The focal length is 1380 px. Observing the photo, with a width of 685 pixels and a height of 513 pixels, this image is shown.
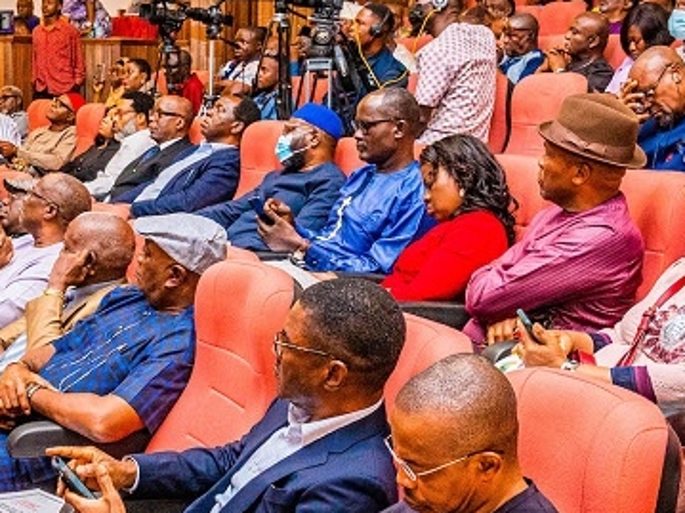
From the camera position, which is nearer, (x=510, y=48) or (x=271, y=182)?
(x=271, y=182)

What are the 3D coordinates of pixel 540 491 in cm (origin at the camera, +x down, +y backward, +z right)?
(30, -179, 25)

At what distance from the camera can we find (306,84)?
18.8 feet

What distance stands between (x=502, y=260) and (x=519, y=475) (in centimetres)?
138

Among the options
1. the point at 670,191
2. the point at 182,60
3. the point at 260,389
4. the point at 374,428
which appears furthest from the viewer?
the point at 182,60

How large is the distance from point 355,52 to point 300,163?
2.34ft

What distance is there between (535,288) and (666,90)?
1.18 meters

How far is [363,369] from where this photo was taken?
2043 millimetres

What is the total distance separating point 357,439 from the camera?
2050 mm

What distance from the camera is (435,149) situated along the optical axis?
11.2 ft

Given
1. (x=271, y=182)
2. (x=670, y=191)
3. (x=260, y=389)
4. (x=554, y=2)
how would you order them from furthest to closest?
(x=554, y=2), (x=271, y=182), (x=670, y=191), (x=260, y=389)

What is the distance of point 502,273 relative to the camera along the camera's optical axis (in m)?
3.03

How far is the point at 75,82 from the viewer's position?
9.29 m

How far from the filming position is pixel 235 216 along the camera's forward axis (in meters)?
4.76

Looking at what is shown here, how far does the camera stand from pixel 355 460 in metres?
2.02

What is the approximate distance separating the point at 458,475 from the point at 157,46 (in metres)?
8.05

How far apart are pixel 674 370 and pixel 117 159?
4241 mm

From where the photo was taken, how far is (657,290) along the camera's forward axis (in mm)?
2727

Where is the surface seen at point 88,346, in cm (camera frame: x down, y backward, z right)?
(20, -303, -56)

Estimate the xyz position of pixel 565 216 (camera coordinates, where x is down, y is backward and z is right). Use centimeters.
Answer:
(-8, -300, 47)

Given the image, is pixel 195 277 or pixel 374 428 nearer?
pixel 374 428

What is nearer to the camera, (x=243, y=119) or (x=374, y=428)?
(x=374, y=428)

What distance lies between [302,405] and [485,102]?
9.00ft
